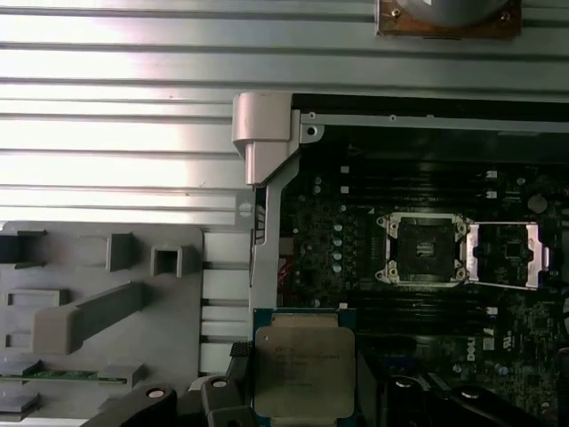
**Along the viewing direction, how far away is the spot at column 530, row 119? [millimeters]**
216

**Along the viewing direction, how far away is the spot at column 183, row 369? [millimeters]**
374

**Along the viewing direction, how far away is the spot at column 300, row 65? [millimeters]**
392

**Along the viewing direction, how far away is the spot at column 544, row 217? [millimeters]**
362

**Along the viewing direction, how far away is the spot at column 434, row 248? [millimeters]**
360

